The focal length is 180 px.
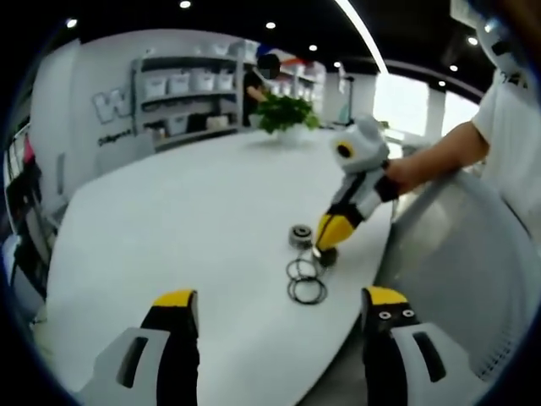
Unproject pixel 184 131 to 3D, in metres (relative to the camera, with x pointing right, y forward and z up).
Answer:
(-1.212, 2.017, 1.018)

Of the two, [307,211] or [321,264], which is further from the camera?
[307,211]

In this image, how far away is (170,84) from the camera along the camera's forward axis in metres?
1.424

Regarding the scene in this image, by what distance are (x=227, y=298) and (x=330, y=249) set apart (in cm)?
16.0

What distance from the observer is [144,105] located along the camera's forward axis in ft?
4.817

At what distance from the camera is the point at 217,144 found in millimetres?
1005

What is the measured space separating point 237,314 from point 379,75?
18.680 ft

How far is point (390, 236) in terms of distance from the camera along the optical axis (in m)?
0.339

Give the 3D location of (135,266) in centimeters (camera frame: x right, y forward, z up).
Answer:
(-23.5, 22.1, -9.9)

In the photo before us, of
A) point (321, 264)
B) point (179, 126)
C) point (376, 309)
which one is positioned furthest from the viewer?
point (179, 126)

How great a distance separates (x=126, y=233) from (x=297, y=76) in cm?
388.1

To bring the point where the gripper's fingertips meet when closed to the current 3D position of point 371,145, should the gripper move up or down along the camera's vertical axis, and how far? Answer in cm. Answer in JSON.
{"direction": "up", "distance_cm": 14.1}

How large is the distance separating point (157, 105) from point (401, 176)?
2.761 m

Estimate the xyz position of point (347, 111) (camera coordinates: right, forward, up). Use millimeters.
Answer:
(860, 1824, 1169)

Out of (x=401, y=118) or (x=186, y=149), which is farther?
(x=401, y=118)

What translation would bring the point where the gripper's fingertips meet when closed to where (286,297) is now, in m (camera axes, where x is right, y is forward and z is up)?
(0.011, 0.093, -0.055)

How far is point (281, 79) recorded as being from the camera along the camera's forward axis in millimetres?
2941

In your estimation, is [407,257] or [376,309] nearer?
[376,309]

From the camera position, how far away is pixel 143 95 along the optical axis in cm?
127.2

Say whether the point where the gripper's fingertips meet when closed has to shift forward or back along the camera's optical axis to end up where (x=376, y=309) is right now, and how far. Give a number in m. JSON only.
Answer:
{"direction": "back", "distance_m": 0.043}

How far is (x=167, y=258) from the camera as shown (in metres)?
0.249

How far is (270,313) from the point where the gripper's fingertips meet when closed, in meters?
0.099

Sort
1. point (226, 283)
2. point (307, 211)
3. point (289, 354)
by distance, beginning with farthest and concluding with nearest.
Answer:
point (307, 211)
point (226, 283)
point (289, 354)

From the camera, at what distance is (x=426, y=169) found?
217 mm

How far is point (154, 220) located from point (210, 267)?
207 millimetres

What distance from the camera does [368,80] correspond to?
3589 millimetres

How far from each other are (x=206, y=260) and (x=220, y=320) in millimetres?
106
